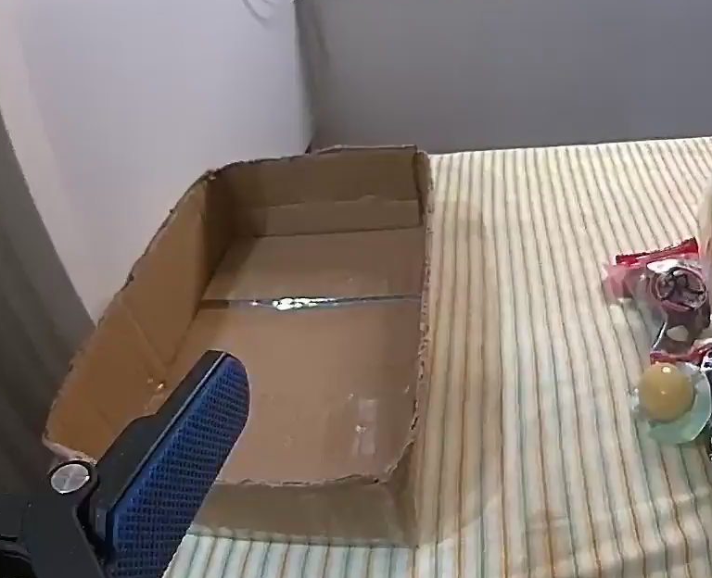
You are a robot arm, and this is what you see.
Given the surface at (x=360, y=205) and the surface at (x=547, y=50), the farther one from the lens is the surface at (x=547, y=50).
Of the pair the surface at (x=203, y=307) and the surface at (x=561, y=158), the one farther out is the surface at (x=561, y=158).
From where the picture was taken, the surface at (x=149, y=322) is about 32.2 cm away.
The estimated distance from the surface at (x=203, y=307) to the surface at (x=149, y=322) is 5.7 cm.
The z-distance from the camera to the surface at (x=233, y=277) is 39.2 cm.
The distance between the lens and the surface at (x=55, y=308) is 35.4 cm.
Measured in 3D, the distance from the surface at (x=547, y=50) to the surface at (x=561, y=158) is 43.8 cm.
